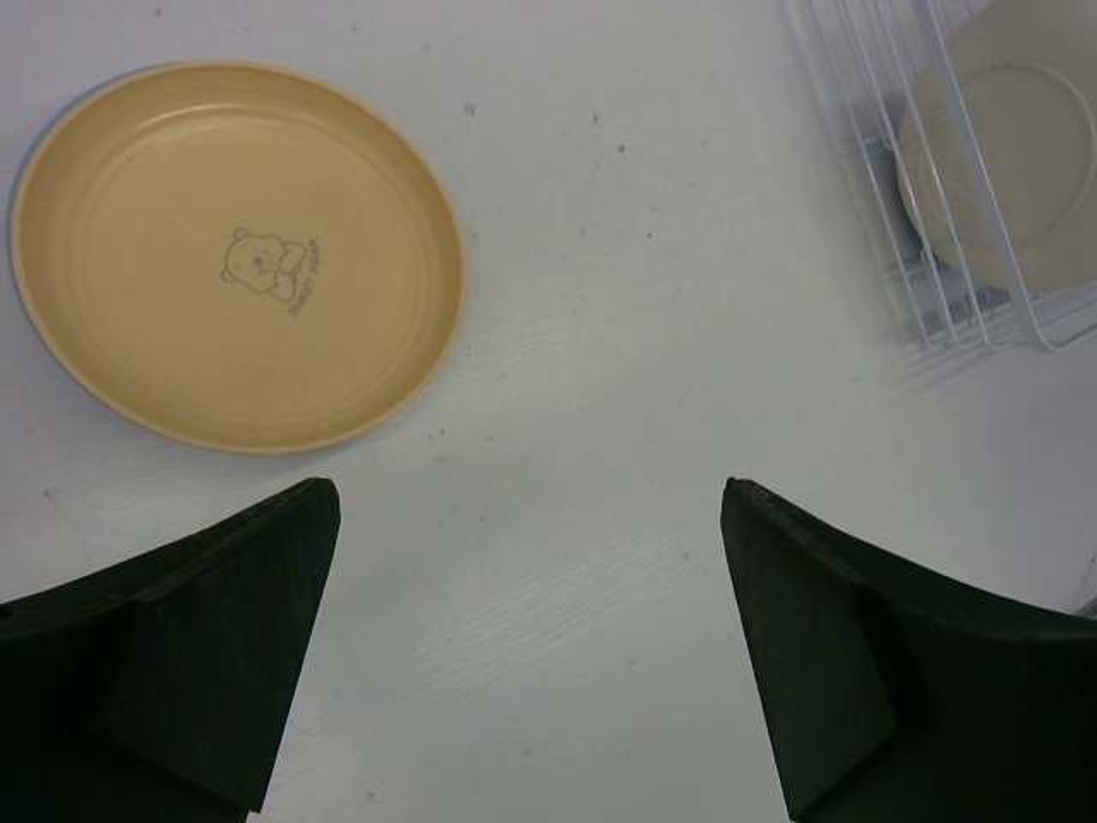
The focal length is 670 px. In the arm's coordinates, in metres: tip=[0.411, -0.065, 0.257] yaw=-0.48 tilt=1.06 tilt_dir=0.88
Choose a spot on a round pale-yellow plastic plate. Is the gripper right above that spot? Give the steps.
Round pale-yellow plastic plate: pixel (237, 256)
Where the gripper would land: (387, 506)
Offset right in the image: about -0.085 m
Offset up in the image: about 0.126 m
Image right, in the arm's axes = (cos(yaw), sin(yaw)) = (cos(-0.48), sin(-0.48)) = (0.887, -0.462)
Image up, in the arm's axes = (-sin(yaw), cos(yaw)) = (0.462, 0.887)
Move = offset right * image right + offset up * image up = -0.085 * (0.887, -0.462) + 0.126 * (0.462, 0.887) = (-0.017, 0.151) m
Target = tip + move = (0.411, -0.065) + (-0.017, 0.151) = (0.394, 0.086) m
Distance to move = sqrt((-0.017)^2 + 0.151^2) = 0.152 m
Lined up (within 0.02 m)? 0.152 >= 0.02, so no
